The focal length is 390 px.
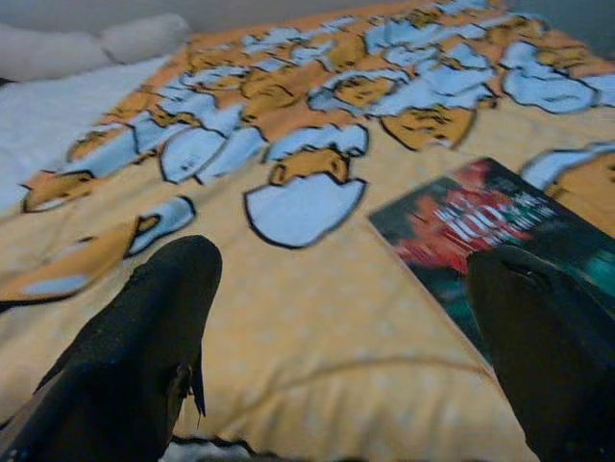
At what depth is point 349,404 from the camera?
255mm

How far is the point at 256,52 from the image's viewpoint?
972 mm

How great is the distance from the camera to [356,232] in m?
0.365

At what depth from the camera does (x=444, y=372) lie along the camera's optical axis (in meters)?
0.256

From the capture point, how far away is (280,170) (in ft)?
1.540

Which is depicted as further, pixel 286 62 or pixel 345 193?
pixel 286 62

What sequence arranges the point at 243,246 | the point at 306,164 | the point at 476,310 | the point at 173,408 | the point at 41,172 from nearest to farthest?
1. the point at 173,408
2. the point at 476,310
3. the point at 243,246
4. the point at 306,164
5. the point at 41,172

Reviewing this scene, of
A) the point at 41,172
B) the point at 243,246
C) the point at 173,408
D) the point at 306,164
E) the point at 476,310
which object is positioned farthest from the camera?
the point at 41,172

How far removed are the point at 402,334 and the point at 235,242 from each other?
18.5 cm

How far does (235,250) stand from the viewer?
14.76 inches

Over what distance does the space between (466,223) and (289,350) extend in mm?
186

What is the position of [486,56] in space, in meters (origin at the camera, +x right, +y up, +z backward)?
(0.292, 0.293, -0.648)

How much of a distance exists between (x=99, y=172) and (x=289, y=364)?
17.31 inches

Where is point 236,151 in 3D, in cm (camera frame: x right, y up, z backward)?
(-10.1, 10.9, -53.1)

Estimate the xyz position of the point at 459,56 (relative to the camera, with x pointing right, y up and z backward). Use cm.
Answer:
(25.6, 30.4, -67.3)

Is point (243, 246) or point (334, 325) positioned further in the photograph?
point (243, 246)

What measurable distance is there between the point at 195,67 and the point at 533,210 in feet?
2.911

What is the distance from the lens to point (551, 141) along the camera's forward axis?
416mm

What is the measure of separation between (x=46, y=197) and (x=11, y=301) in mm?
211

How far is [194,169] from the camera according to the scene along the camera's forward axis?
51.3 cm

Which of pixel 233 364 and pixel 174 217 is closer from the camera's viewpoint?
pixel 233 364

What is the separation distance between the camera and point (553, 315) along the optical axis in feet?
0.220
